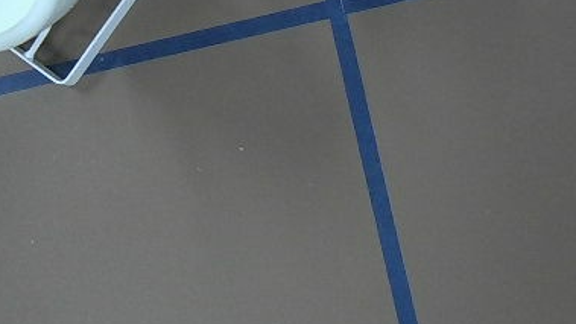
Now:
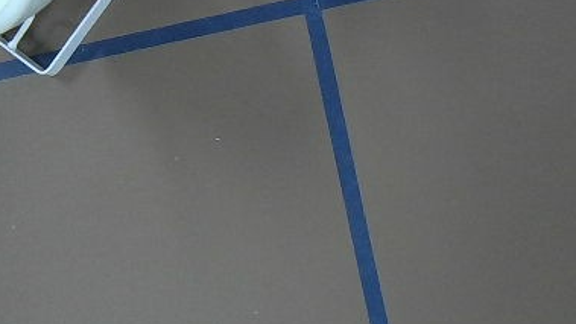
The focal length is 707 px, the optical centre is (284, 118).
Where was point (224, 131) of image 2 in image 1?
[247, 140]
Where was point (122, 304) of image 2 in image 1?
[144, 320]
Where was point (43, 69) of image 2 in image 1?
[61, 79]
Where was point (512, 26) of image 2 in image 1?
[544, 28]
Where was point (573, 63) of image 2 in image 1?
out of view
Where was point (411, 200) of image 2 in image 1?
[442, 208]
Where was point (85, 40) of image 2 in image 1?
[104, 49]
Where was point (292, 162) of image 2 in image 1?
[318, 171]
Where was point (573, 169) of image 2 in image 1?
out of view
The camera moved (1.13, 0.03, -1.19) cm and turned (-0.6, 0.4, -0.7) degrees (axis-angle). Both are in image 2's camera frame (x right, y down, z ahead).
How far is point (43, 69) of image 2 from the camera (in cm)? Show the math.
Match in image 1: (61, 79)
Lens distortion: small
Without the rotation = (61, 79) rotated by (0.6, -0.4, 0.7) degrees = (56, 69)
Shift in x = 56 - 43 = 13 px
Pixels from centre = 56 - 284 = -228 px
Depth = (focal length * move right - pixels from centre * move ahead) / shift = (707 * 1.13 - (-228) * (-1.19)) / 13 = (798.91 - 271.32) / 13 = 527.59 / 13 = 40.6 cm
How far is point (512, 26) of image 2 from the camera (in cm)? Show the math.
Match in image 1: (544, 28)
Lens distortion: small
Without the rotation = (544, 28) rotated by (0.6, -0.4, 0.7) degrees = (540, 24)
Shift in x = 540 - 512 = 28 px
Pixels from centre = 540 - 284 = 256 px
Depth = (focal length * move right - pixels from centre * move ahead) / shift = (707 * 1.13 - 256 * (-1.19)) / 28 = (798.91 - (-304.64)) / 28 = 1103.55 / 28 = 39.4 cm
